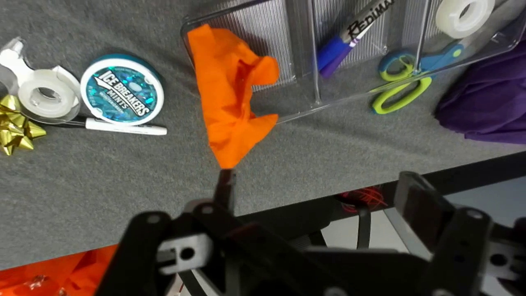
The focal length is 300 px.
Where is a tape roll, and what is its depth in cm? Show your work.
Position in the image: (446, 18)
Edges: (435, 19), (487, 19)
Size in the image = 487 - 435 = 52 px
Real size: about 6.1 cm
Depth = focal length * real size / size in the image = 300 * 6.1 / 52 = 35.2 cm
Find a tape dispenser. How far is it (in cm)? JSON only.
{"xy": [26, 70], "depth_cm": 28.2}
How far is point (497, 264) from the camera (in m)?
0.11
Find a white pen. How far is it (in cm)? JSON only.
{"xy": [123, 126], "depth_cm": 34.0}
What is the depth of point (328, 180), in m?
0.52
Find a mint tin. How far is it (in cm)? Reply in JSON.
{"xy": [123, 90], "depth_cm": 30.5}
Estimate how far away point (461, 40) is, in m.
0.37
